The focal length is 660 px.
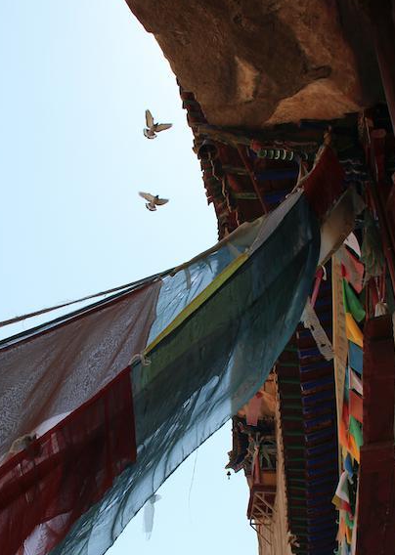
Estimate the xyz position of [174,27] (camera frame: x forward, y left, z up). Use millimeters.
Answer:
(3441, 120, 1258)

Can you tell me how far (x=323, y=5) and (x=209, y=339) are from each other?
5.80ft

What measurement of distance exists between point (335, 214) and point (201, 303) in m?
1.12

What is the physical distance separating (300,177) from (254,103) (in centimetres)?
47

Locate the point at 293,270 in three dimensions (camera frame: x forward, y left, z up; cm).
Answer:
(300, -43, 3)

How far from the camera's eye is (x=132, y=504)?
2.31 metres

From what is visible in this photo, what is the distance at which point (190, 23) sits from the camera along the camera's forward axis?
3.43m

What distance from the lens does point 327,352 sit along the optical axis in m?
4.45

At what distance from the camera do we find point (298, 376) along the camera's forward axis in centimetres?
507

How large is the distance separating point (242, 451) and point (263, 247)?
722cm

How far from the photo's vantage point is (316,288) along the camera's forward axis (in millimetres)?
4719

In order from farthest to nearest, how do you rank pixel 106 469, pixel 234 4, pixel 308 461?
pixel 308 461, pixel 234 4, pixel 106 469

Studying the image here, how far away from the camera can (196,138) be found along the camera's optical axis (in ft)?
12.8

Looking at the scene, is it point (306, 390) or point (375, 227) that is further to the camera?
point (306, 390)

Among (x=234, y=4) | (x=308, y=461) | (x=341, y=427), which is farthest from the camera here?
(x=308, y=461)

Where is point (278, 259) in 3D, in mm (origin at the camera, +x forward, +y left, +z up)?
(2917, -352, 75)

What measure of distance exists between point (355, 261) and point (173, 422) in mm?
1917

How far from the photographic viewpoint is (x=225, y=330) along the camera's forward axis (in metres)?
2.66

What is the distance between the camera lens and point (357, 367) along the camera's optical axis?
3.93m

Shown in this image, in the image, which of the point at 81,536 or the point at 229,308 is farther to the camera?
the point at 229,308

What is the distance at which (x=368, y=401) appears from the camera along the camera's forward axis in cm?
360

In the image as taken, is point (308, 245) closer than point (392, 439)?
Yes

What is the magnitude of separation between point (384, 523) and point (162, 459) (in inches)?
98.3
